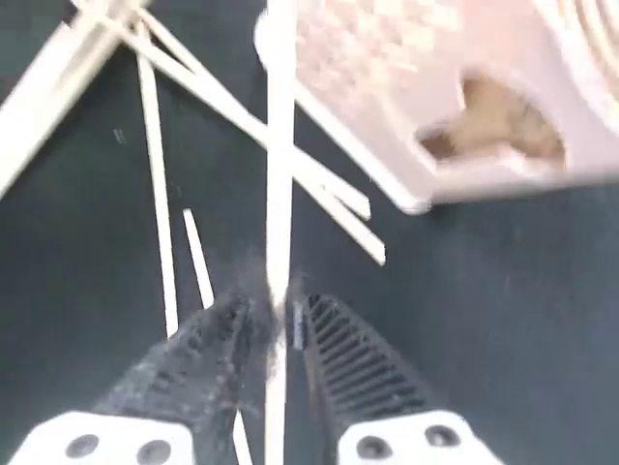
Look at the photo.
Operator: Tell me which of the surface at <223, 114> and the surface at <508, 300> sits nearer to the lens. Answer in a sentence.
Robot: The closer one is the surface at <223, 114>.
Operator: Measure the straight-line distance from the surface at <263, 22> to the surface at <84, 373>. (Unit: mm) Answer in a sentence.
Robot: I'd say 219 millimeters.
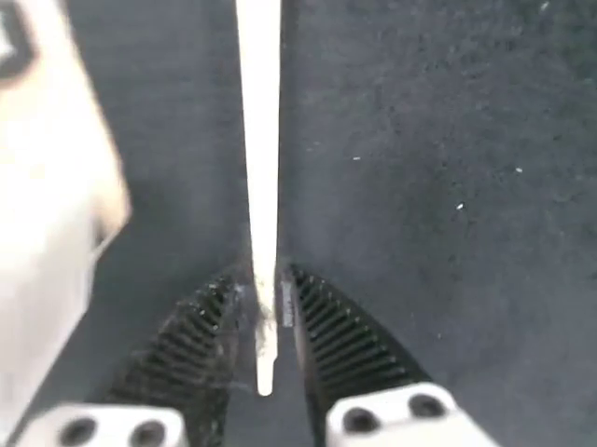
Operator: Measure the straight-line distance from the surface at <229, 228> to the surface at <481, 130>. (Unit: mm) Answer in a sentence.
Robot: I'd say 79 millimeters.
